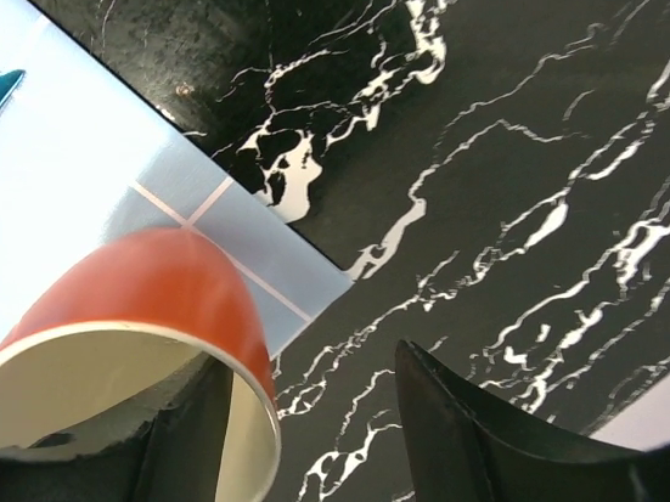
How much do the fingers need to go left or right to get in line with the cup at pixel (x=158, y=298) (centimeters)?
4.0 centimeters to the left
